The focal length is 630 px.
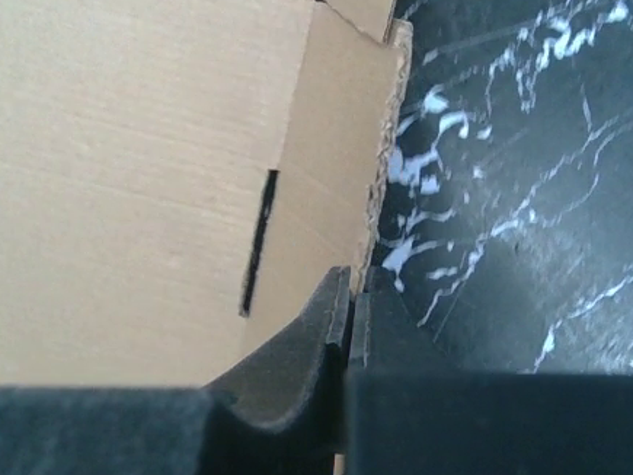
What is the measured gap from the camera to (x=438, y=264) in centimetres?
25.2

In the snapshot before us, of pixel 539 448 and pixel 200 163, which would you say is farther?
pixel 200 163

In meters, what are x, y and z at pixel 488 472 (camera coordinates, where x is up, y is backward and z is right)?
(-0.011, -0.030, 0.008)

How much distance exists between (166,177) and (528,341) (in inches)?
6.03

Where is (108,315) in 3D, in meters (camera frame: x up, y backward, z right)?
(-0.030, -0.261, -0.081)

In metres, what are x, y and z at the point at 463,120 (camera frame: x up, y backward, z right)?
(0.048, -0.251, 0.060)

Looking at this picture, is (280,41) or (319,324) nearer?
(319,324)

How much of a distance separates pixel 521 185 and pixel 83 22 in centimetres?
17.8

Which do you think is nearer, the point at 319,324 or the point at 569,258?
the point at 319,324

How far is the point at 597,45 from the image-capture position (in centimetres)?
23.7

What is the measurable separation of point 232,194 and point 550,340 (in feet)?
0.441

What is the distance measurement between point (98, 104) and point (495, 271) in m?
0.166

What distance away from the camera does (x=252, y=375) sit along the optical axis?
0.085 meters

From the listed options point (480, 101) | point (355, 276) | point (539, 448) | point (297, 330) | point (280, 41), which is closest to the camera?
point (539, 448)

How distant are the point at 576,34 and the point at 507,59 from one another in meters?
0.029

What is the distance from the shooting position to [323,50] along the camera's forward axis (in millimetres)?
209

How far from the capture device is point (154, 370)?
0.854ft

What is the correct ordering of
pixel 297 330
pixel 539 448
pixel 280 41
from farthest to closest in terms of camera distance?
pixel 280 41, pixel 297 330, pixel 539 448

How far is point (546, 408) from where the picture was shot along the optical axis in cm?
3.2

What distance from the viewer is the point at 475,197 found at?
0.249 m

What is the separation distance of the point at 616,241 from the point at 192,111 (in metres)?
0.169

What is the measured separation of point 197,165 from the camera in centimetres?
24.2

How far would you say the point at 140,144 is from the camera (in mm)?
246
